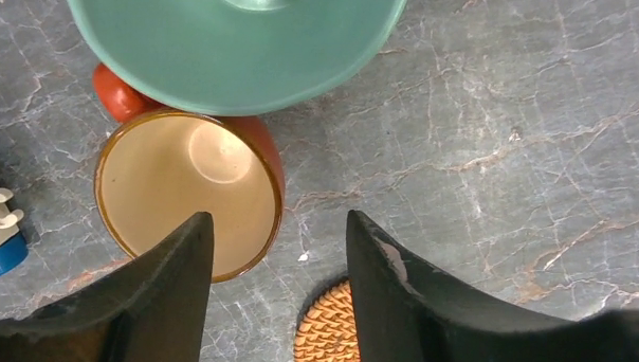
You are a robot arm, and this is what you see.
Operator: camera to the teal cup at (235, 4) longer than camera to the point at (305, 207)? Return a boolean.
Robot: False
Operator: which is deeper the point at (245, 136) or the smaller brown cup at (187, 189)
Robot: The smaller brown cup at (187, 189)
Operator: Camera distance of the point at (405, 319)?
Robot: 0.078 m
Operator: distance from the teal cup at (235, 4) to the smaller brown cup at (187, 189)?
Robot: 0.078 m
